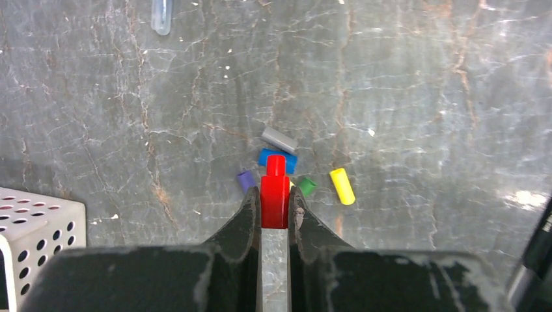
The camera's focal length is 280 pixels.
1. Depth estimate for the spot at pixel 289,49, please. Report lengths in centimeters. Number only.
22.7
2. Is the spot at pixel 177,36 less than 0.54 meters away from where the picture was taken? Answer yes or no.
Yes
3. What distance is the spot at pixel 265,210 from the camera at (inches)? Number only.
4.2
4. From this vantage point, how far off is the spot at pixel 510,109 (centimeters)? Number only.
22.2
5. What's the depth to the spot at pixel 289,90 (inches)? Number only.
9.2
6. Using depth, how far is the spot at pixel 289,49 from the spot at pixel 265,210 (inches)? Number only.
6.4
